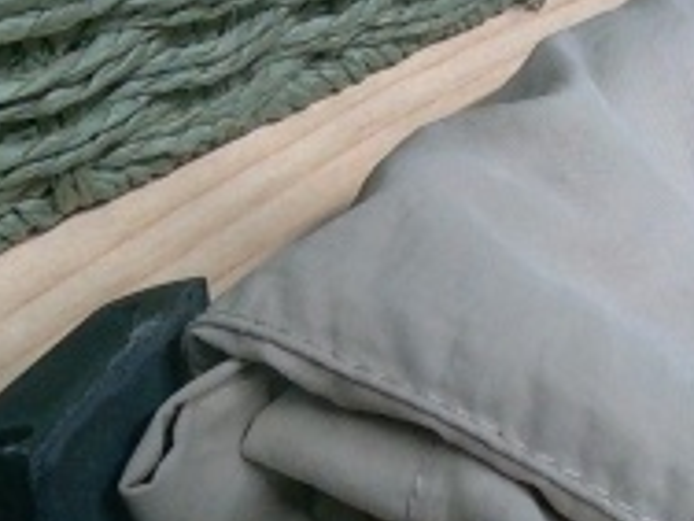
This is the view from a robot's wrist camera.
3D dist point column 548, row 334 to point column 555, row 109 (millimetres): 29
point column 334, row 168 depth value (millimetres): 129
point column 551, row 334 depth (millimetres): 77
